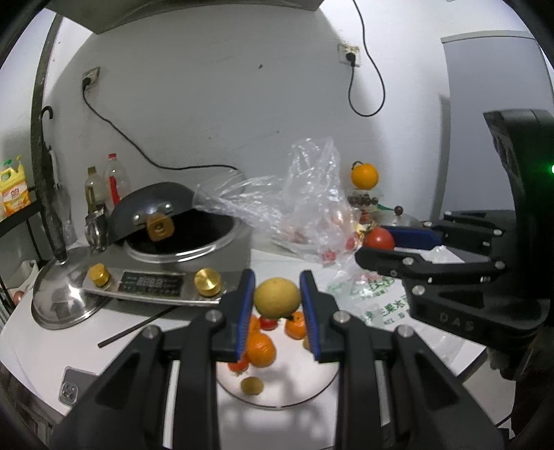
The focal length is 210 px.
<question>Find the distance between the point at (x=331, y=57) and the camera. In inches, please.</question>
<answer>22.8</answer>
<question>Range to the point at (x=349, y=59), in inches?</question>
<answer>22.7</answer>
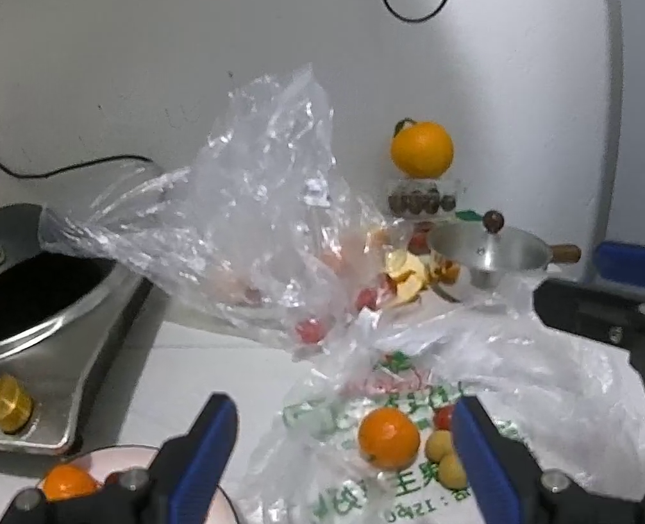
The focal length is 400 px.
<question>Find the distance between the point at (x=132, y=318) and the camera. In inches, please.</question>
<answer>17.3</answer>
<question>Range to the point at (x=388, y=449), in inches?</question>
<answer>9.4</answer>
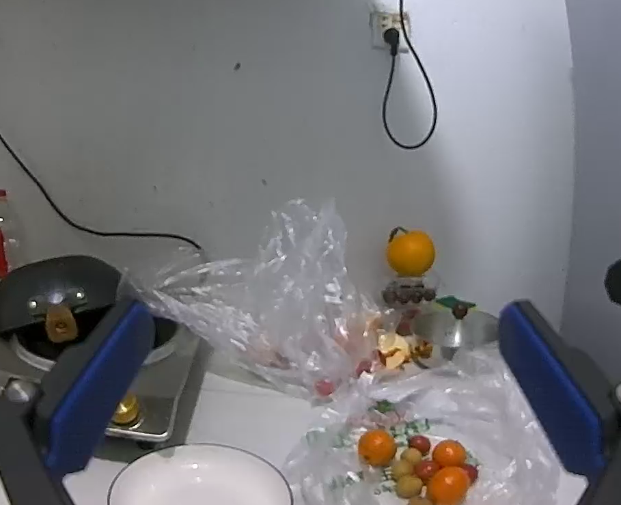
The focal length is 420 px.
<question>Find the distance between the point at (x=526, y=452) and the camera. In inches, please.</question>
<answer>15.4</answer>
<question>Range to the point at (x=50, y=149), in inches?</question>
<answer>29.5</answer>
